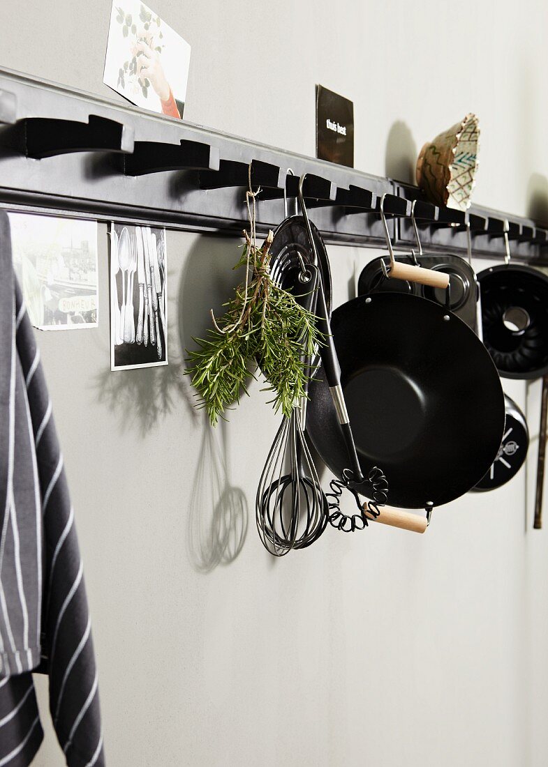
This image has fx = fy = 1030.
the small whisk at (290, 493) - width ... 3 in
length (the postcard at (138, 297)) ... 6 in
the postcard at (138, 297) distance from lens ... 42 in
